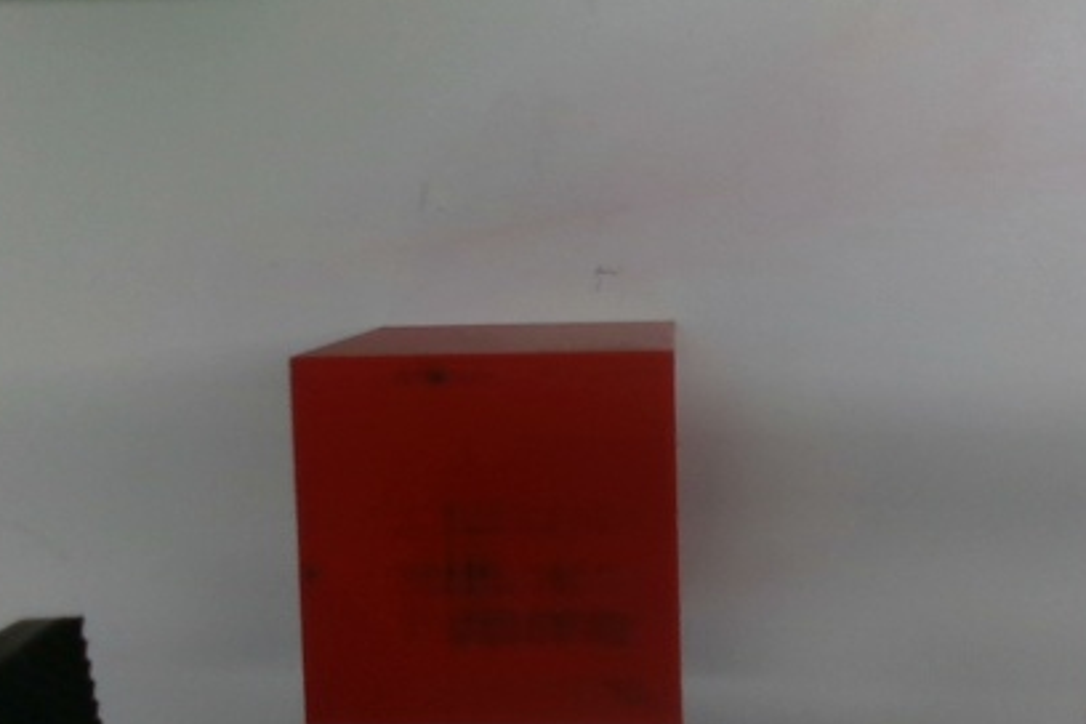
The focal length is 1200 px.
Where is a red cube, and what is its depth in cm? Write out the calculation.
Position in the image: (483, 429)
Endpoints: (300, 532), (675, 524)
Span in pixels = √((675 - 300)² + (532 - 524)²) = 375 px
Real span ≈ 4.5 cm
Depth = focal length × real span / span in pixels = 1200 × 4.5 / 375 = 14.4 cm
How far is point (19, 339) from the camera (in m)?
0.205
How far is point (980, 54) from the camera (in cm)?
18.5
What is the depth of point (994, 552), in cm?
19.4
